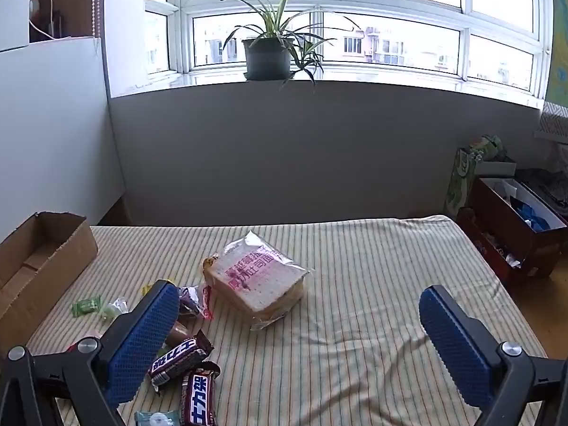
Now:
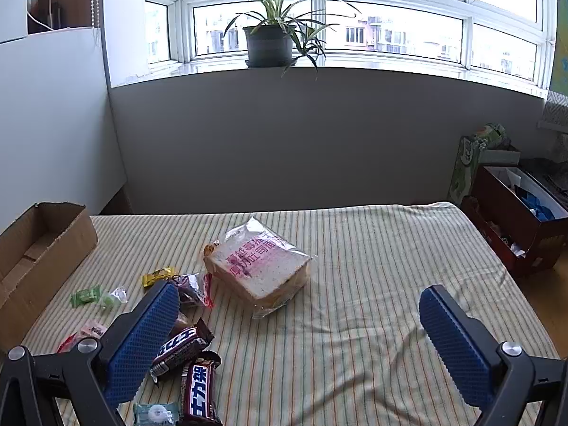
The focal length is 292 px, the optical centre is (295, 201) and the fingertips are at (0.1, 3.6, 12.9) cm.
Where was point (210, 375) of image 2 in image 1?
[210, 384]
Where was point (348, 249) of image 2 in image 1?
[345, 263]
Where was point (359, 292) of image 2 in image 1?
[355, 305]
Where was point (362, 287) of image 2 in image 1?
[357, 300]
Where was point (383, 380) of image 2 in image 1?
[378, 390]
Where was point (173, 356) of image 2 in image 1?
[174, 366]
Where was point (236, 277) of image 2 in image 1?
[234, 290]
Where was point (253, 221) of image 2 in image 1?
[251, 235]
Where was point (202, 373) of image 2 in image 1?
[202, 382]
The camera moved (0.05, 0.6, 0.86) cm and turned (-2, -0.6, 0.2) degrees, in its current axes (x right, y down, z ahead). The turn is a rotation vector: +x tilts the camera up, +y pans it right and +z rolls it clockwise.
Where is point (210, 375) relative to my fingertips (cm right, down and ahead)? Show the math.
Same point in image 1: (210, 384)
Lens distortion: too large to triangulate
Estimated depth ≈ 20.9 cm
Right of the camera ≈ -7.2 cm
Down from the camera ≈ 14.8 cm
Offset = (right, down, depth) - fingertips = (-7.2, 14.8, 20.9) - (0.1, 3.6, 12.9) = (-7.3, 11.2, 8.0) cm
Between the fingers? no
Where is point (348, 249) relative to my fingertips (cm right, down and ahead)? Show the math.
Same point in image 1: (345, 263)
Lens distortion: small
With the camera's turn undone = (345, 263) rotated by (2, 0.6, -0.2) degrees = (348, 252)
Shift in y = 252 - 249 = 3 px, too small to triangulate
Estimated depth ≈ 37.5 cm
Right of the camera ≈ 7.1 cm
Down from the camera ≈ 6.3 cm
Offset = (right, down, depth) - fingertips = (7.1, 6.3, 37.5) - (0.1, 3.6, 12.9) = (7.0, 2.7, 24.6) cm
Between the fingers? no
